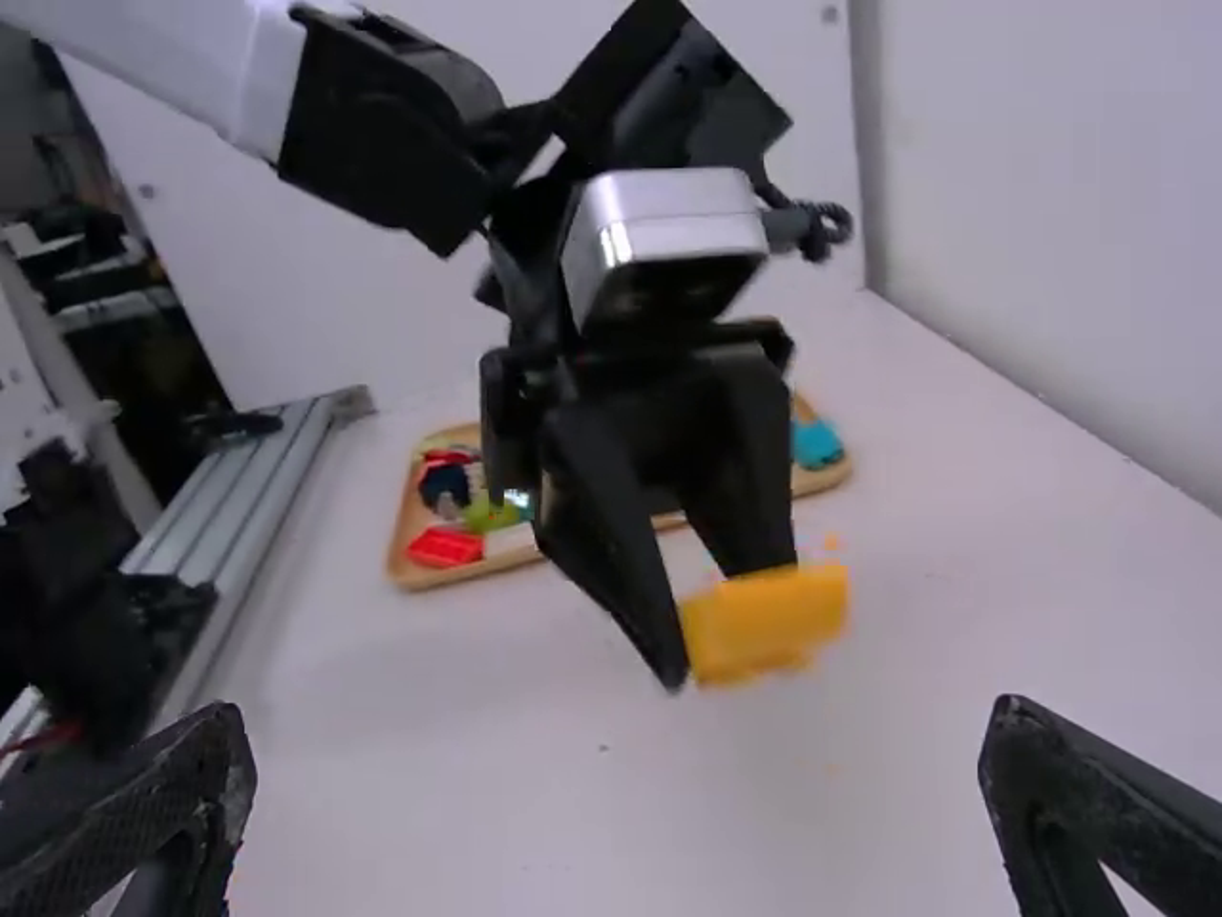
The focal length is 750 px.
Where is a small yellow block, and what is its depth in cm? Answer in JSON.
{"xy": [760, 621], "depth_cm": 16.4}
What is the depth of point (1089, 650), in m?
0.398
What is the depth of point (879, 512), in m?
0.539
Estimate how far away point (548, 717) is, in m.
0.437
